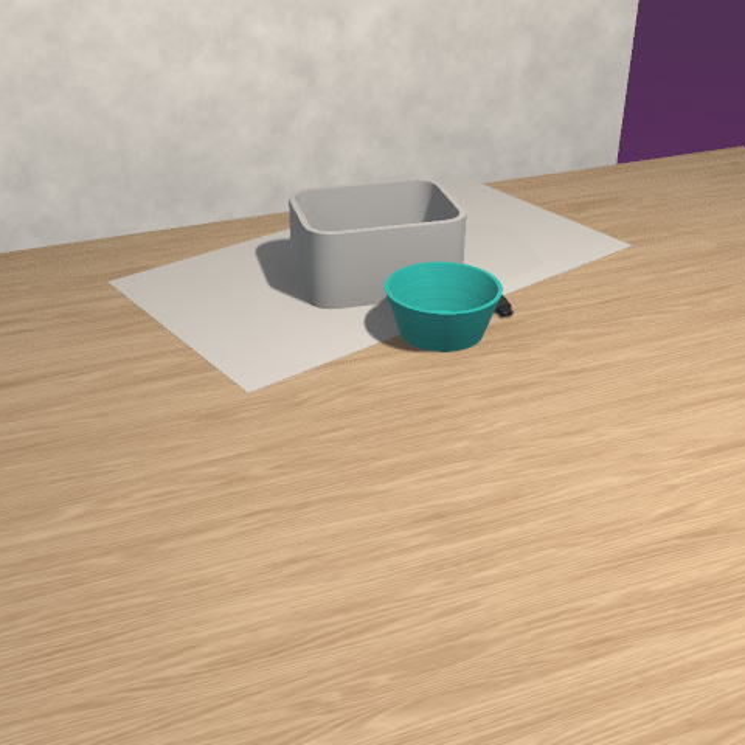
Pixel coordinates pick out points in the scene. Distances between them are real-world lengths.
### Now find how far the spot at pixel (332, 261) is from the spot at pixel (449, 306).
about 4.8 inches

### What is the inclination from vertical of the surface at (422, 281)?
about 18 deg

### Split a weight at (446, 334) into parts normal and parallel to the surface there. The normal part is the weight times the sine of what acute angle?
about 18 deg

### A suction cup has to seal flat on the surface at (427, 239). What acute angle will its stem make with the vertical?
about 90 deg

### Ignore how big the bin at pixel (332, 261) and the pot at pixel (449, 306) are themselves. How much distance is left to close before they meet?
about 0.6 inches

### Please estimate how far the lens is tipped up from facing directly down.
about 59 deg

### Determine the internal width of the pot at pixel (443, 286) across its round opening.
about 4.0 inches

